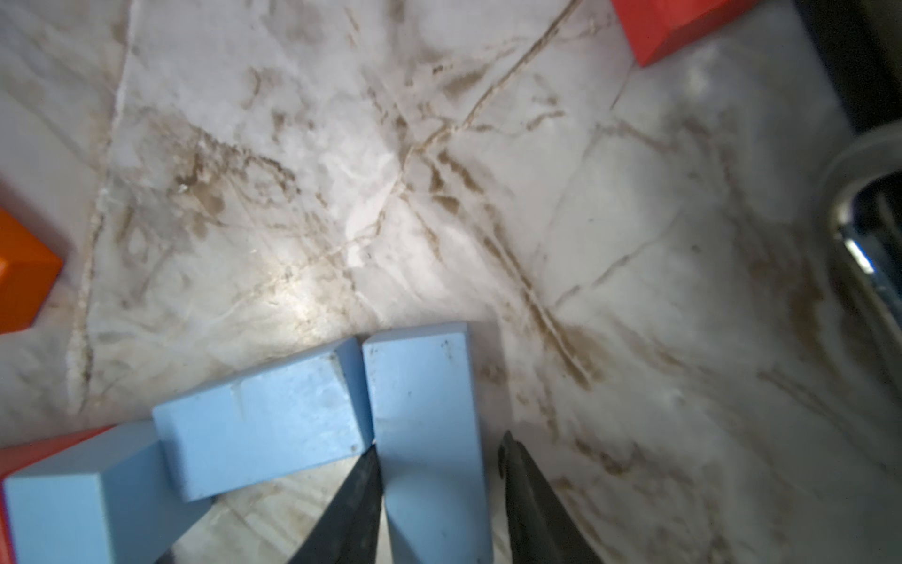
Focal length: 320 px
Which vertical direction in the image should the gripper move in to avoid contact with the matte light-blue rectangular bar block at (418,361)?
Down
To get to the red block at (662,24), must the matte light-blue rectangular bar block at (418,361) move right or left in the picture?
Right
The small matte light-blue block at (95,506) is the goal: which vertical direction on screen gets the red block at (662,24) there?
Down
